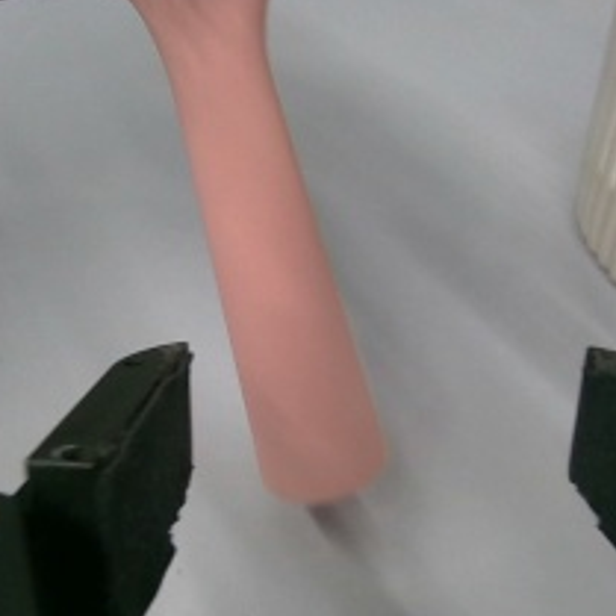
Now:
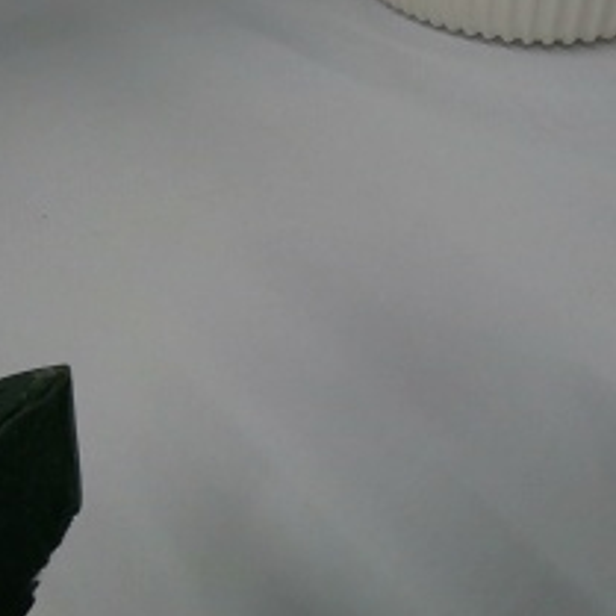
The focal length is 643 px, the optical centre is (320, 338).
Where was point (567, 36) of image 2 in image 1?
out of view
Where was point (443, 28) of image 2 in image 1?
out of view
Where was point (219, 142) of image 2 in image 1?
[410, 489]
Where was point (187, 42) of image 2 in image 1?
[362, 287]
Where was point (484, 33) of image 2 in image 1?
out of view
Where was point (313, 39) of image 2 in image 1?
[525, 324]
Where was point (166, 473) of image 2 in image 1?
out of view
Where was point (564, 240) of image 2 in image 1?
out of view
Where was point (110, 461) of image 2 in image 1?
out of view
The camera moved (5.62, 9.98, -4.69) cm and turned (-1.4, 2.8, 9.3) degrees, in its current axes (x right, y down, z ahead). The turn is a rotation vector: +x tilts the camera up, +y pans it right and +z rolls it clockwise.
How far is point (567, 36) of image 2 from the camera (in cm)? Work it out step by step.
Match in image 1: out of view, so can't triangulate
Depth ≈ 22.4 cm
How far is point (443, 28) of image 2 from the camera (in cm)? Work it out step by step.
Match in image 1: out of view, so can't triangulate
Depth ≈ 24.5 cm
